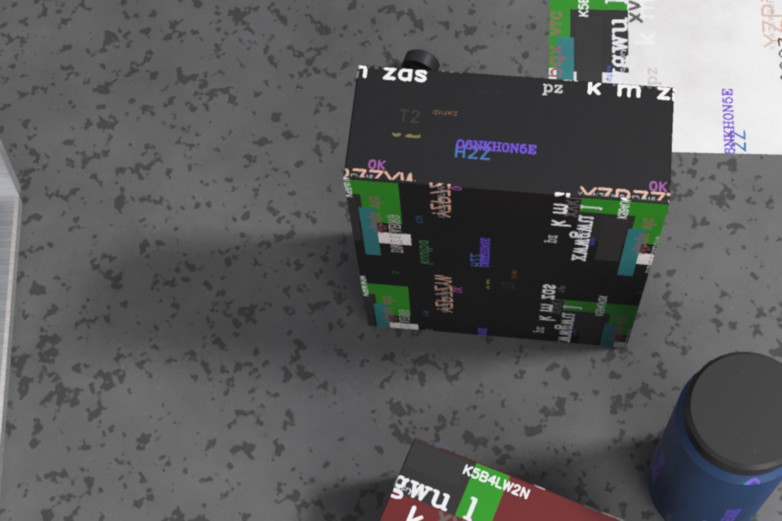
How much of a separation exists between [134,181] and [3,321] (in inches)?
4.75

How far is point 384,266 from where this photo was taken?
0.81 meters

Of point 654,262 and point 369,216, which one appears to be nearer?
point 369,216

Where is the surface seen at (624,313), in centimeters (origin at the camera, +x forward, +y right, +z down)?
(83.2, 13.0, 3.0)

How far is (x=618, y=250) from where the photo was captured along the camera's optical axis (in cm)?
75.2

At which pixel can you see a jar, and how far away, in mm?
(721, 442), 707 mm

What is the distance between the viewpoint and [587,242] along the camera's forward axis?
0.75 metres

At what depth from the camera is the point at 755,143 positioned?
0.93 metres

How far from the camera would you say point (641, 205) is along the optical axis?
2.301 ft

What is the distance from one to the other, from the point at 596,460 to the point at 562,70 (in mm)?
257

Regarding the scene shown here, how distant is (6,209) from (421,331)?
0.27 meters

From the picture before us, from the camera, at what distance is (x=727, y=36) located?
961 mm

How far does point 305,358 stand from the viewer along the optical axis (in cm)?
89.0

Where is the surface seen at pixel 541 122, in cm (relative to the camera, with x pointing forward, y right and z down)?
(71.5, 7.2, -6.6)

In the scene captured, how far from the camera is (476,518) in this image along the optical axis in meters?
0.77

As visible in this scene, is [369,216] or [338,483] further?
[338,483]

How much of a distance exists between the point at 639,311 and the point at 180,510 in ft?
0.96

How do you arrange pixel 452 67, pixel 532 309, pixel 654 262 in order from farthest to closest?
pixel 452 67
pixel 654 262
pixel 532 309
